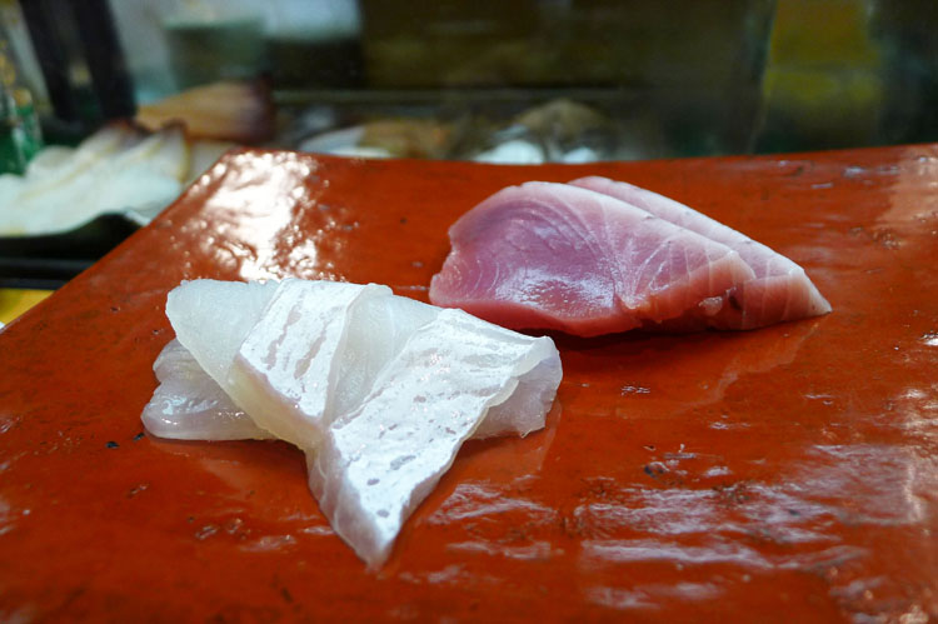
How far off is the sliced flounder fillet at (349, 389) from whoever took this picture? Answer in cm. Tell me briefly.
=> The camera is 17.5 cm from the sliced flounder fillet at (349, 389).
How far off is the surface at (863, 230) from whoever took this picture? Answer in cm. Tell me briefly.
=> The camera is 23.0 cm from the surface at (863, 230).
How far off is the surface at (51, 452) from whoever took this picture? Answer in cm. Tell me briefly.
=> The camera is 17.2 cm from the surface at (51, 452).
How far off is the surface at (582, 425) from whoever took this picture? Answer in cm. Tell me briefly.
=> The camera is 17.7 cm from the surface at (582, 425).
